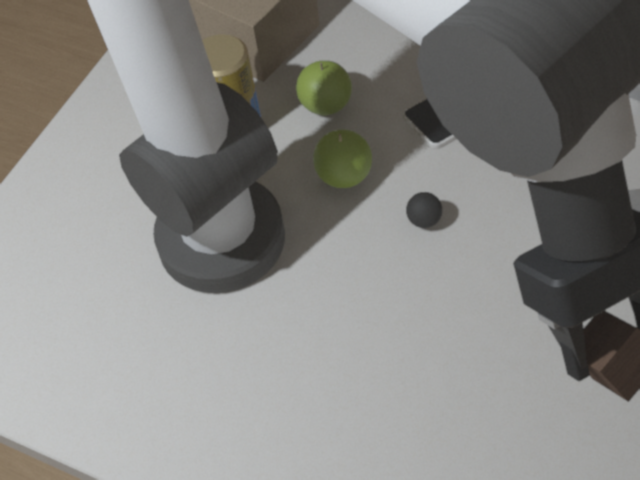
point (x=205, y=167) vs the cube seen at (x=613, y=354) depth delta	31.0 cm
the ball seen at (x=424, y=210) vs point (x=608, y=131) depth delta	51.8 cm
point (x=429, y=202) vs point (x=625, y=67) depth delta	53.7 cm
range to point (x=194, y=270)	114.6 cm
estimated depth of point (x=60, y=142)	131.9 cm
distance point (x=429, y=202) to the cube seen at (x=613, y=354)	45.8 cm
